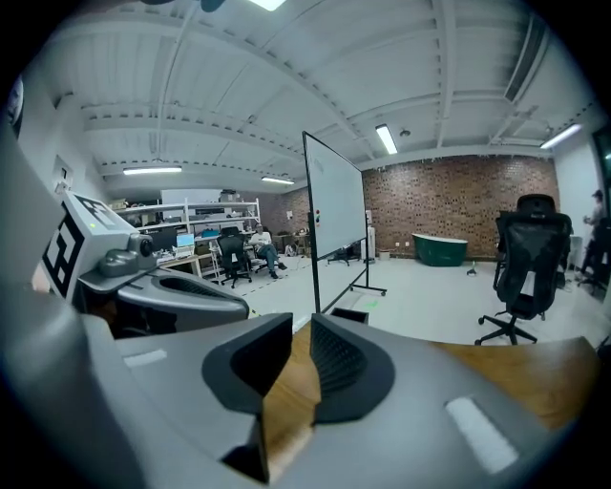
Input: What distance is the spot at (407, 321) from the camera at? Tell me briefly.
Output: About 1.24 m from the camera.
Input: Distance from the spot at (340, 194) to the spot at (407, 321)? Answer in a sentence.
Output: It's about 1.49 m.
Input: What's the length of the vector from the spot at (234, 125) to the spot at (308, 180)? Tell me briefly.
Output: Best guess: 2.27 m.
